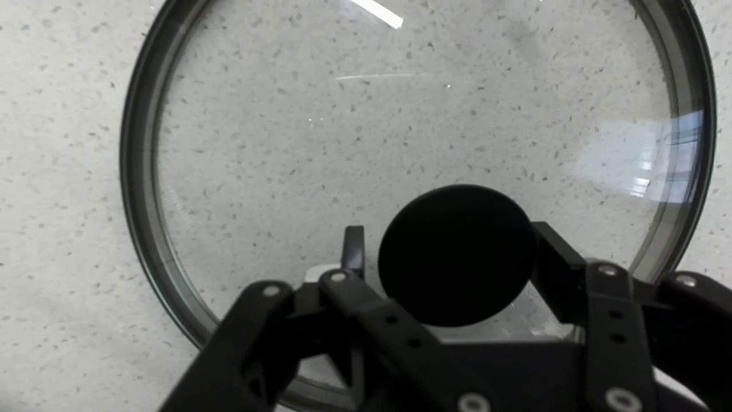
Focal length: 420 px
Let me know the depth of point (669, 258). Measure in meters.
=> 0.225 m
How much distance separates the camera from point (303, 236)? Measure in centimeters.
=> 21.5 cm
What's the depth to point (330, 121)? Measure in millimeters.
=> 196 mm
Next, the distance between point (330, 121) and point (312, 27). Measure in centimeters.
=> 4.1 cm
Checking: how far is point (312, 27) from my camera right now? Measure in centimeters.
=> 18.1 cm
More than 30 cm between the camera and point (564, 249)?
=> Nope
